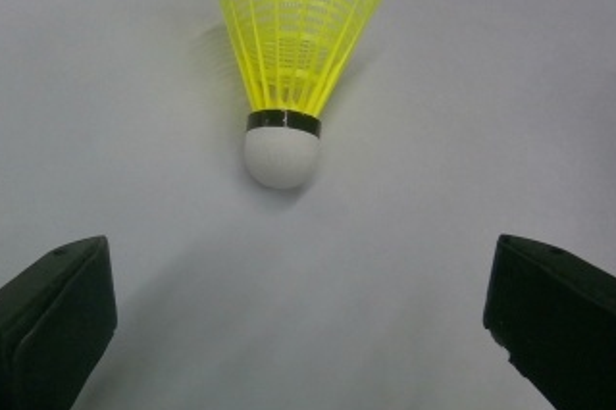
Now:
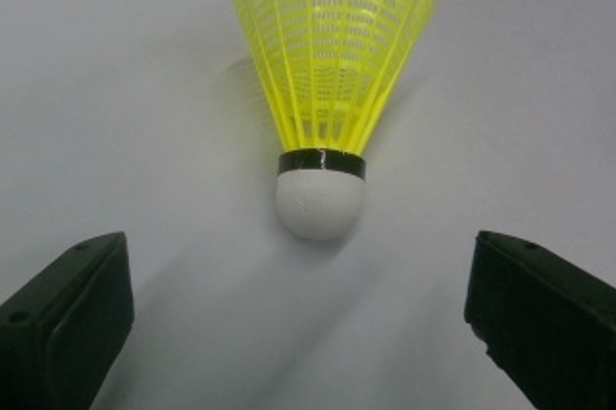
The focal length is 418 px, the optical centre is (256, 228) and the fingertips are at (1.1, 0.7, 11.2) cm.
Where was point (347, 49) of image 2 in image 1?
[308, 23]
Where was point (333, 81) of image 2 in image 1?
[295, 51]
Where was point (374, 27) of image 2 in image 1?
[331, 6]
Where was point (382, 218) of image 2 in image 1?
[336, 174]
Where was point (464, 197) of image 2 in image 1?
[409, 160]
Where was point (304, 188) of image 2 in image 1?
[268, 143]
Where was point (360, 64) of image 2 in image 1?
[319, 37]
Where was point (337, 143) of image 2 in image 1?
[297, 105]
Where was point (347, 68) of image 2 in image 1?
[309, 40]
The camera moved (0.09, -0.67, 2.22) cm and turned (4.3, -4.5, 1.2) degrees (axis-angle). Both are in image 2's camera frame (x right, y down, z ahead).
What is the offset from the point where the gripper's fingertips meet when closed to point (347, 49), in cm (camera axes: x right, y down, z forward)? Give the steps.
In image 1: (308, 23)
Lens distortion: small
Corrected for the turn = (308, 23) rotated by (-4.3, 4.5, -1.2) degrees = (336, 57)
Disparity in x = 336 − 347 = -11 px
Pixels from centre = 336 − 256 = 80 px
Depth = (focal length × move right − pixels from centre × move ahead) ÷ disparity = (418 × 0.09 − 80 × 2.22) ÷ (-11) = (37.62 − 177.6) ÷ (-11) = -139.98 ÷ (-11) = 12.7 cm
Right of the camera = (x − centre x) × depth ÷ focal length = (347 − 256) × 12.7 ÷ 418 = 2.8 cm
Down from the camera = (y − centre y) × depth ÷ focal length = (49 − 228) × 12.7 ÷ 418 = -5.4 cm
Offset = (right, down, depth) − fingertips = (2.8, -5.4, 12.7) − (1.1, 0.7, 11.2) = (1.7, -6.1, 1.5) cm
Between the fingers? no
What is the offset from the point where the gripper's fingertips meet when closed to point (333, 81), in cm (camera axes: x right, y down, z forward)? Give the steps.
In image 1: (295, 51)
Lens distortion: small
Corrected for the turn = (295, 51) rotated by (-4.3, 4.5, -1.2) degrees = (324, 84)
Disparity in x = 324 − 333 = -9 px, too small to triangulate
Estimated depth ≈ 11.9 cm
Right of the camera = (x − centre x) × depth ÷ focal length = (333 − 256) × 11.9 ÷ 418 = 2.2 cm
Down from the camera = (y − centre y) × depth ÷ focal length = (81 − 228) × 11.9 ÷ 418 = -4.2 cm
Offset = (right, down, depth) − fingertips = (2.2, -4.2, 11.9) − (1.1, 0.7, 11.2) = (1.1, -4.9, 0.7) cm
Between the fingers? no
